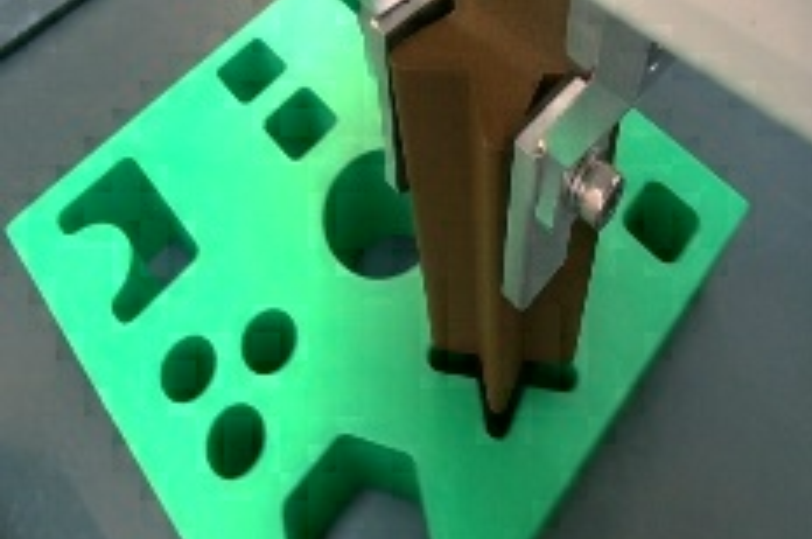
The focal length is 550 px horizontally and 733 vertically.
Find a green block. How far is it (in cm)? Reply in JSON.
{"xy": [208, 264], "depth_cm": 22.9}
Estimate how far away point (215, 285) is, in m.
0.225
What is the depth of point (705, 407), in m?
0.253
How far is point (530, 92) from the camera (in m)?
0.118
